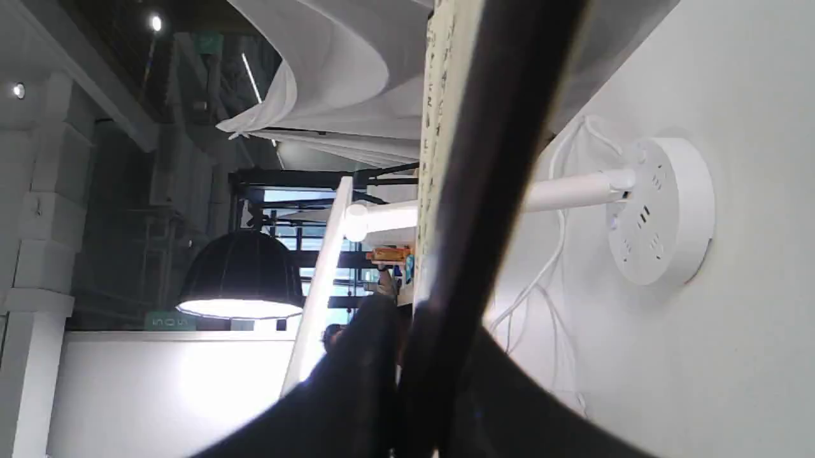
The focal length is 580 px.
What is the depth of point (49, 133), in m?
4.265
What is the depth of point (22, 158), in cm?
418.6
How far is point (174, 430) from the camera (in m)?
3.903
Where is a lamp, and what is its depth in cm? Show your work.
Position in the image: (242, 282)
Opposite edges: (188, 272), (299, 277)
Size in pixels = √((299 - 188)² + (277 - 272)²) = 111 px
True size ≈ 73.5 cm
Distance = focal length · true size / size in pixels = 580 · 73.5 / 111 = 384.1 cm
